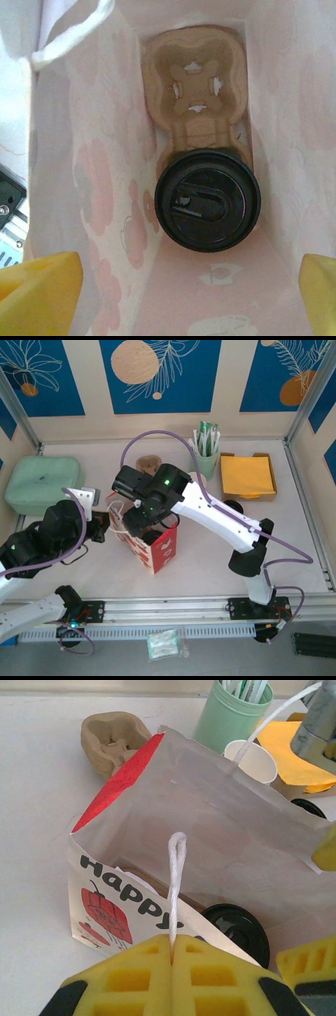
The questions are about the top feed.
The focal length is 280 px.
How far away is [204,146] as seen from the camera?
0.299 meters

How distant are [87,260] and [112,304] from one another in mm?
43

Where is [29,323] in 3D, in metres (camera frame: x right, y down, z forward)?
(-0.033, 0.037, 0.068)

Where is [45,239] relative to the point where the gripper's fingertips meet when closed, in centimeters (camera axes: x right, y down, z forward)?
(-5.3, -0.7, 1.2)

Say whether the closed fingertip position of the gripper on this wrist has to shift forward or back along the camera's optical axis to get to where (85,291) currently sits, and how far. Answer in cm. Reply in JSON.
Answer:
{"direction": "forward", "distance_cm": 3.9}

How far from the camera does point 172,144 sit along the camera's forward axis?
30.3 cm

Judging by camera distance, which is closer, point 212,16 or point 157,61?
point 212,16

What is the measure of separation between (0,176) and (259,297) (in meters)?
0.339

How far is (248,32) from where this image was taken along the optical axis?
25.4 cm

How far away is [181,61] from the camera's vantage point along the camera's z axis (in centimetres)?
30.8

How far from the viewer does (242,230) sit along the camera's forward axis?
0.220 meters

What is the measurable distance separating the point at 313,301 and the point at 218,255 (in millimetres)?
168

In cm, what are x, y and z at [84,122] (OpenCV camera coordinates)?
(-4.2, -2.3, 14.4)

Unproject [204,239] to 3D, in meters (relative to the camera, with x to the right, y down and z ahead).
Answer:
(0.030, 0.059, 0.224)

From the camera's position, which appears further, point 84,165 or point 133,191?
point 133,191

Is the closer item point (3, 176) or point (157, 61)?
point (157, 61)

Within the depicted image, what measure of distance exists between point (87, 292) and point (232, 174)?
0.132m

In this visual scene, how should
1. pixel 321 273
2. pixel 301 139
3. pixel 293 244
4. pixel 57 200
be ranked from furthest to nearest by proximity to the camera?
pixel 293 244 > pixel 301 139 > pixel 57 200 > pixel 321 273

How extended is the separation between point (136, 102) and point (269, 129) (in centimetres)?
12.3

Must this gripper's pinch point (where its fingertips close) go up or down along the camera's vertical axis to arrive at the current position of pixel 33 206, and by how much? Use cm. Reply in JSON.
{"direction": "up", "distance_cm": 2.0}

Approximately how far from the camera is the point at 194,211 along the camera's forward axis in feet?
0.721

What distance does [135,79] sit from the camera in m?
0.262

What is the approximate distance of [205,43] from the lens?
0.911 ft

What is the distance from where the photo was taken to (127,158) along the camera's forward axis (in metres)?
0.213

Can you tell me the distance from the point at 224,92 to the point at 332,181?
0.195 m

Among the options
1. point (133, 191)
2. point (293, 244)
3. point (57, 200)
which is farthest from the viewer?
point (133, 191)

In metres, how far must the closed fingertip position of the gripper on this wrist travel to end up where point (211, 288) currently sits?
0.124
